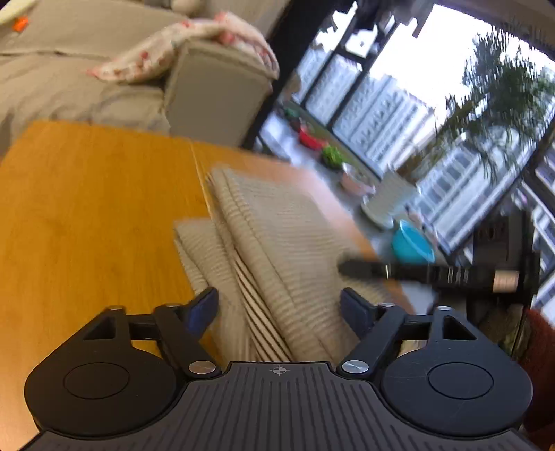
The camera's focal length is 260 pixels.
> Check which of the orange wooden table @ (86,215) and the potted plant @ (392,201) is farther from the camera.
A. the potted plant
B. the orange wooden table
A. the potted plant
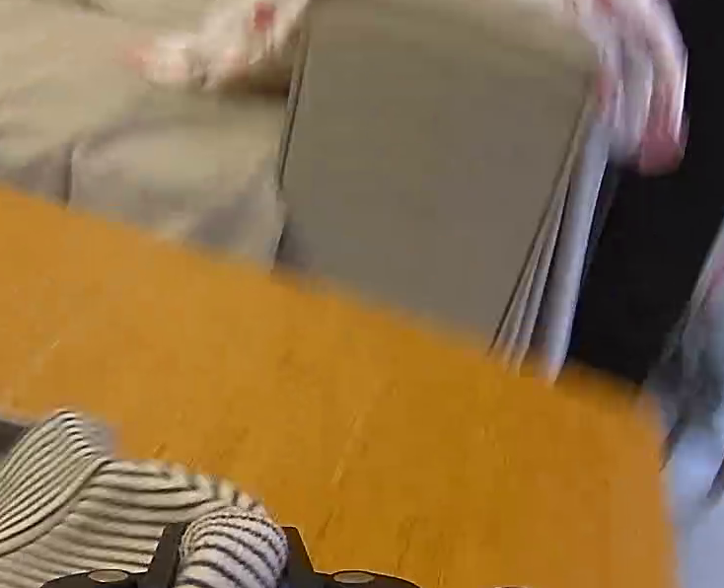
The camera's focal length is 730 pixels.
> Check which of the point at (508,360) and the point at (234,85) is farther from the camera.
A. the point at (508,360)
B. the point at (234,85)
B. the point at (234,85)
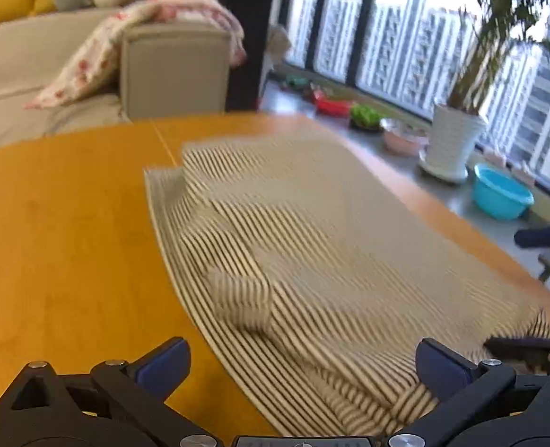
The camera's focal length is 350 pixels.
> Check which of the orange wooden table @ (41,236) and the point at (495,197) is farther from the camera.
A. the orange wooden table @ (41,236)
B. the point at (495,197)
B. the point at (495,197)
